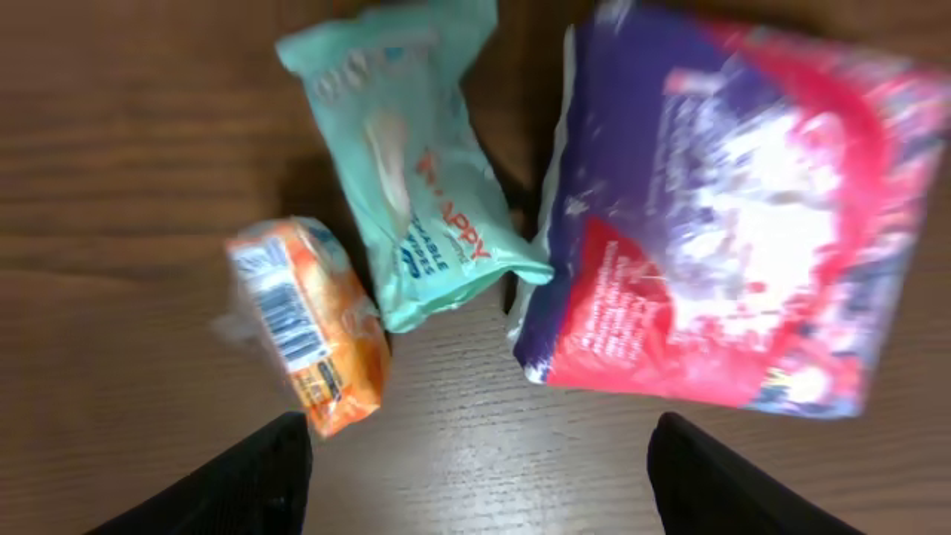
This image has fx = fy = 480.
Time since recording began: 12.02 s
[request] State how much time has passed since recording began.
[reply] 12.02 s
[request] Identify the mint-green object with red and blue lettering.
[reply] A wrapped packet
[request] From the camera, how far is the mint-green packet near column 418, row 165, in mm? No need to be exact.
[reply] 166
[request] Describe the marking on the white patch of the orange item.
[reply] It has a barcode made of dark parallel lines.
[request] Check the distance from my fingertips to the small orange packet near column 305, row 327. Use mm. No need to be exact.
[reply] 93
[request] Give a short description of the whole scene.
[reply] Three colourful packets lie on a brown wooden surface: a small orange one, a mint-green one and a larger purple and pink one. Two dark gripper tips reach in from the bottom of the view.
